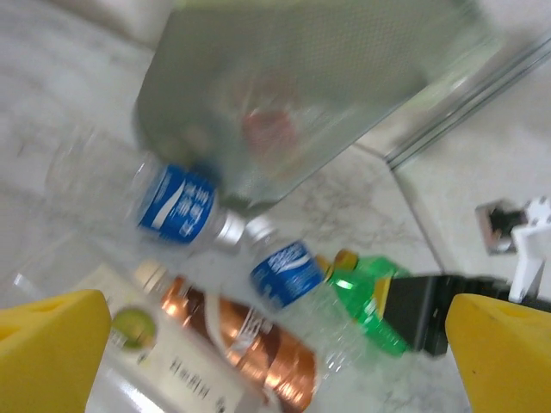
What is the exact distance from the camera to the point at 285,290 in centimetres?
30.9

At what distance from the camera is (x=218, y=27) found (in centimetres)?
24.5

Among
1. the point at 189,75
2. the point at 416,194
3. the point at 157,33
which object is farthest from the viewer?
the point at 416,194

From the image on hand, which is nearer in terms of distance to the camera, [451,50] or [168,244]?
[451,50]

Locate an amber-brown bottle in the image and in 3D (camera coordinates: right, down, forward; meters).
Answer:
(258, 344), at (-0.011, 0.101, 0.244)

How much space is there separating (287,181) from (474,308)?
0.280 meters

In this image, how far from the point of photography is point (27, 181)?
0.868 feet

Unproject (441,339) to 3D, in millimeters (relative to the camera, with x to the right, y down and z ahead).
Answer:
(121, 97, 241)

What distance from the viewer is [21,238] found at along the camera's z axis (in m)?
0.239

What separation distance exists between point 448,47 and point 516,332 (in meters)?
0.218

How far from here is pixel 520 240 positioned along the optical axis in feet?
0.800

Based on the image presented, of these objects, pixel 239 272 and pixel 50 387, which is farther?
pixel 239 272

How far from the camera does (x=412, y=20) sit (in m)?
0.206

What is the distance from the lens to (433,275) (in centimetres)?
24.6

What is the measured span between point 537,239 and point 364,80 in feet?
0.560

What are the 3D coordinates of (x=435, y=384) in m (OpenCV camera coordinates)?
(0.216, 0.240, 0.448)

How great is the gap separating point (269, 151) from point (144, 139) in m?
0.138

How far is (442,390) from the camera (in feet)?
1.480
